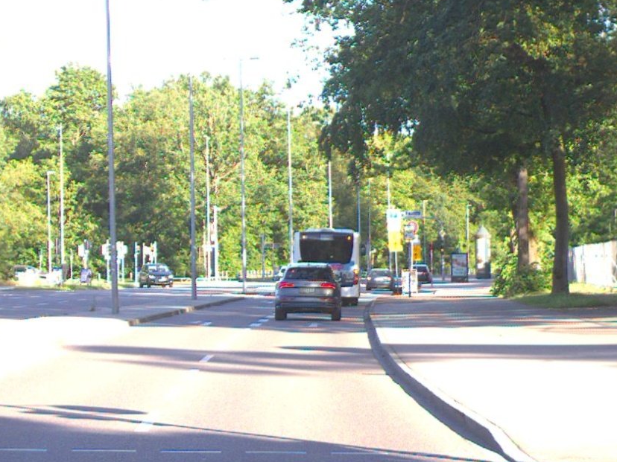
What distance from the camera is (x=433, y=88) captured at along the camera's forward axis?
7197 centimetres

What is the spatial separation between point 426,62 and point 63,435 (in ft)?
161

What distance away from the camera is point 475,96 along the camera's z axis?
7863cm

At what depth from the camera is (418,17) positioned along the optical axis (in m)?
74.0

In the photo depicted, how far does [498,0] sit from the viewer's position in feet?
229

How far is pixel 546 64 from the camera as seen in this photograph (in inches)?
2873

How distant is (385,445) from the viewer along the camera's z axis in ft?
71.3

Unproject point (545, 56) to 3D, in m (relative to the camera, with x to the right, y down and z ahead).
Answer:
(6.71, -4.89, 72.15)

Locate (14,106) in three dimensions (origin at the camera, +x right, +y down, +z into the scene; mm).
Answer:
(-4863, -2062, 42396)

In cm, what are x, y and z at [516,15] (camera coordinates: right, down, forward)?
(556, -573, 6852)

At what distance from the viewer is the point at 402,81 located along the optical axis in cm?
7309

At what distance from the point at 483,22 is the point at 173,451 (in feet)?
154

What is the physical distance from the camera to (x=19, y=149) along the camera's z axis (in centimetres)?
4206

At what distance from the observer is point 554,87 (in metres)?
73.9
